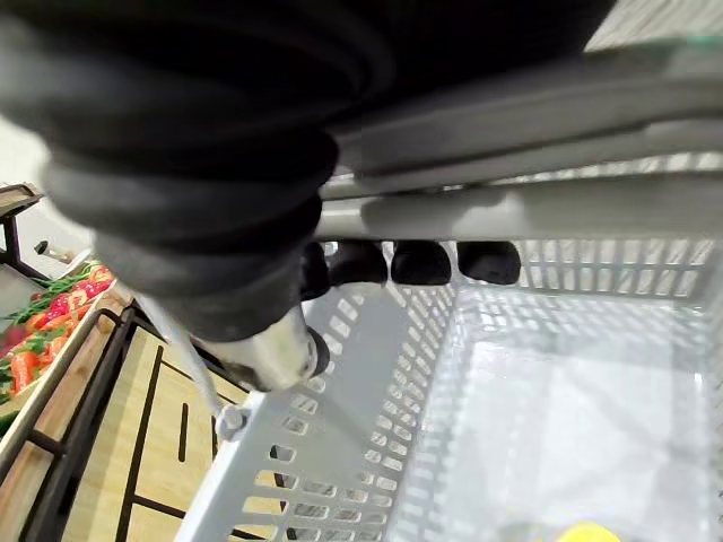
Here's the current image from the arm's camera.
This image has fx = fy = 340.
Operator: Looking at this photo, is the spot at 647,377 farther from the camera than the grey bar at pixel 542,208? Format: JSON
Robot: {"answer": true}
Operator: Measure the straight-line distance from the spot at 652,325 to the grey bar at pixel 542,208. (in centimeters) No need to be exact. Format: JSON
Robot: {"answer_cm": 30}
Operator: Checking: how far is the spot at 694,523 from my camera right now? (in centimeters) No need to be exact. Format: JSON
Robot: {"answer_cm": 21}
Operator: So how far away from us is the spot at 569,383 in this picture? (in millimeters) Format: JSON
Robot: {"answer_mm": 286}
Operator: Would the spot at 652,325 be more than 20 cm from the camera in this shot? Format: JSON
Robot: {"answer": true}
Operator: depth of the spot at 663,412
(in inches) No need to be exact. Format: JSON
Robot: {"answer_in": 10}
